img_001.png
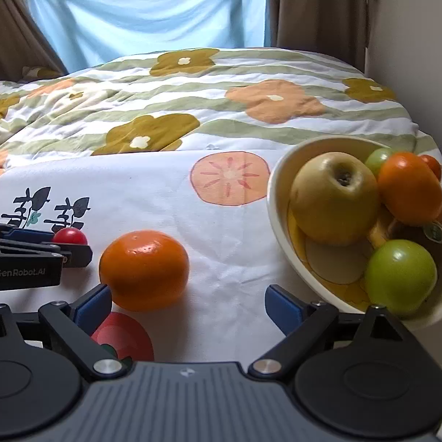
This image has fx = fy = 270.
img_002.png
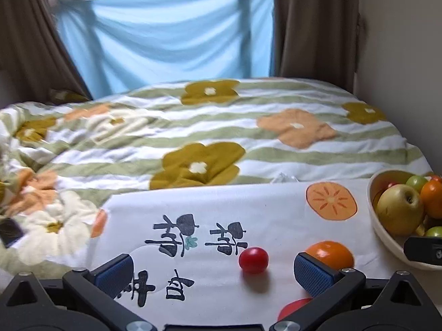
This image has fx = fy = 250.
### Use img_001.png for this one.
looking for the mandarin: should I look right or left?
left

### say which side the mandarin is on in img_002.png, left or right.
right

